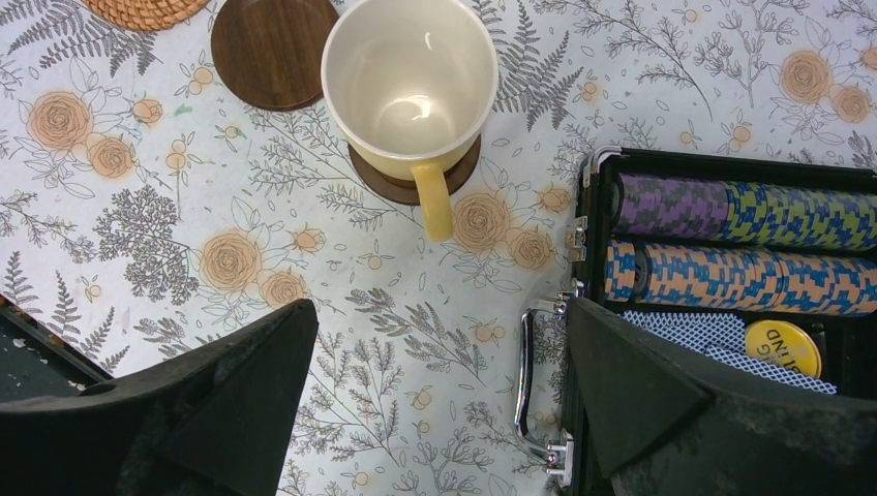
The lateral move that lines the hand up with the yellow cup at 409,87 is 2.2 cm to the left.
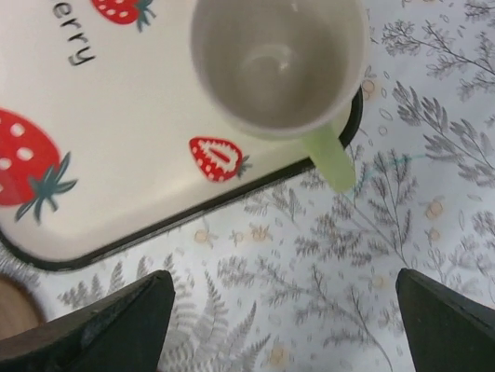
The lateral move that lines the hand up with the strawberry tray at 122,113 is 11.2 cm to the left.
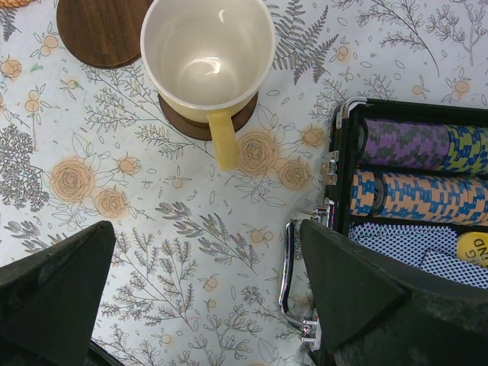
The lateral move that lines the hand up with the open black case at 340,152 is 10.9 cm to the right.
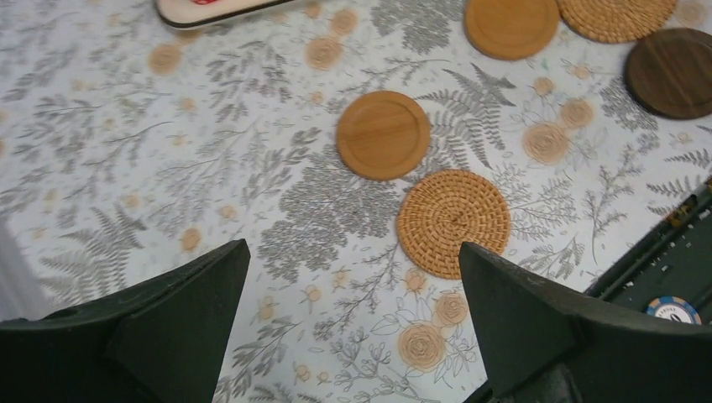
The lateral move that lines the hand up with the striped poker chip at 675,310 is 25.7 cm to the right.
